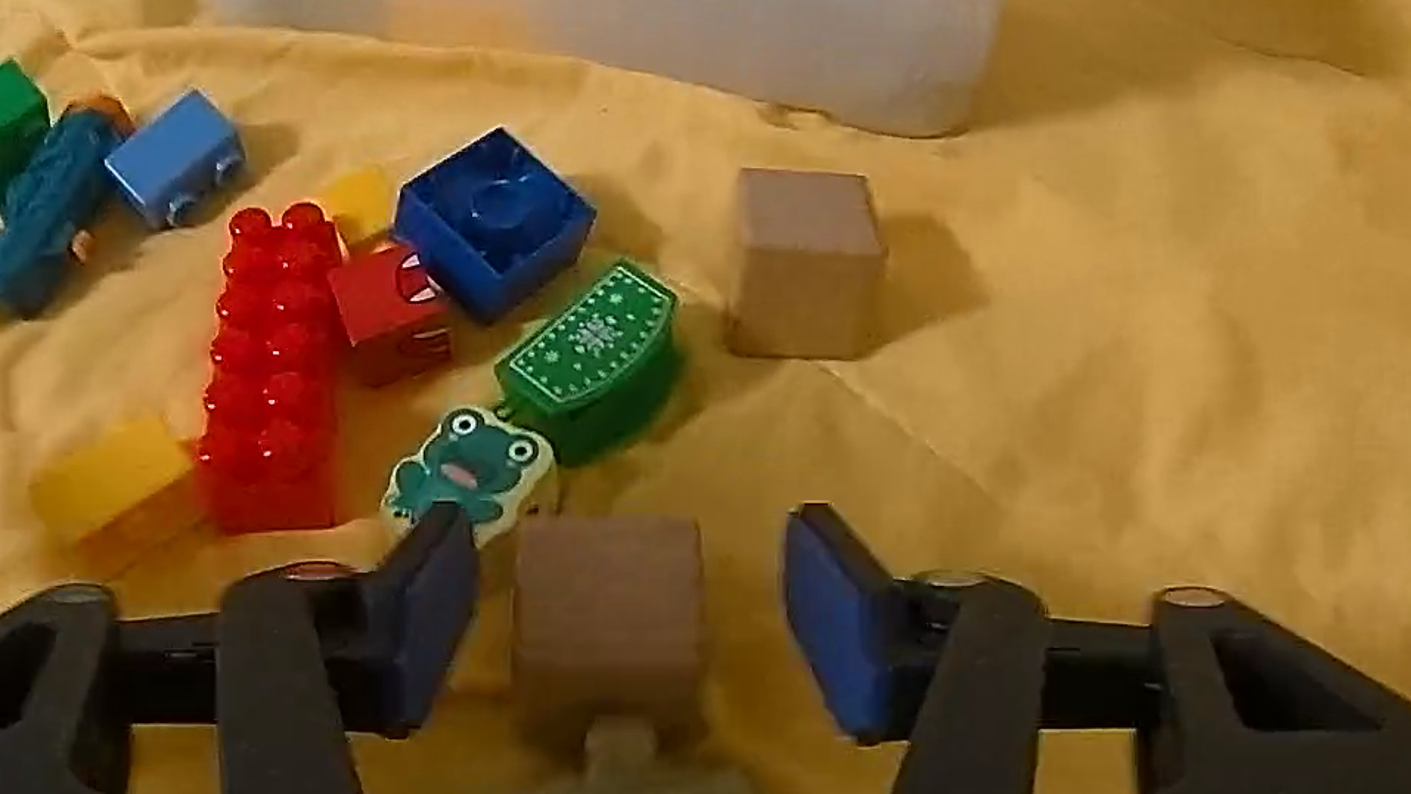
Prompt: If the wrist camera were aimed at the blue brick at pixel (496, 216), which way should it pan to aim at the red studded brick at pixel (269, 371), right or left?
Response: left

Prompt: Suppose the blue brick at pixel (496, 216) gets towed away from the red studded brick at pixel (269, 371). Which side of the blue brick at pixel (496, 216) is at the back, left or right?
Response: left

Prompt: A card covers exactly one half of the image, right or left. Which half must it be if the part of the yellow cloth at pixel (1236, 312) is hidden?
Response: right

